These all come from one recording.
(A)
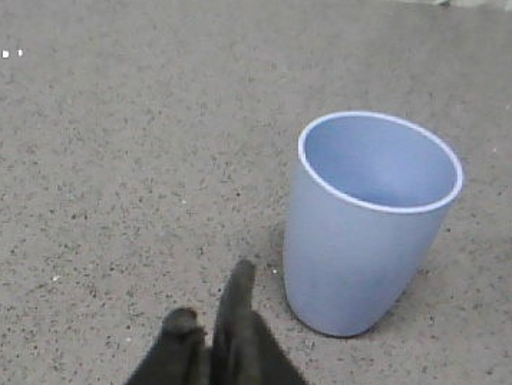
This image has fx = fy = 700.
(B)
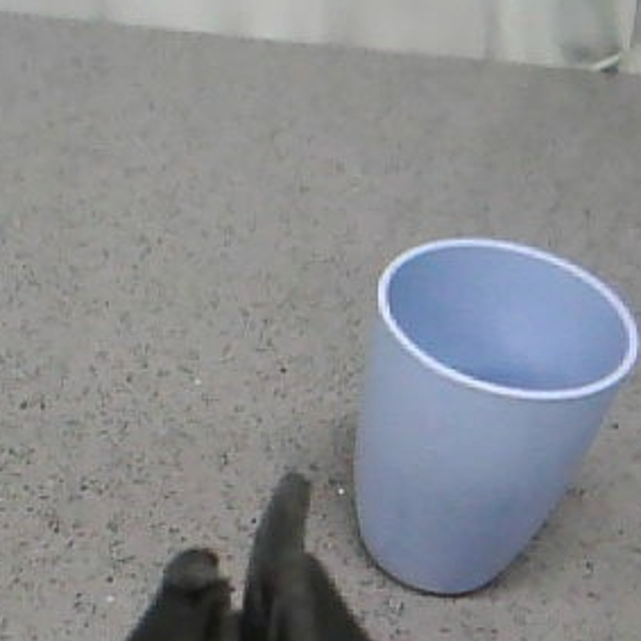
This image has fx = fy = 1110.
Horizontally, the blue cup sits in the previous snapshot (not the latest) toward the right.
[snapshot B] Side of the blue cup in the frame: right.
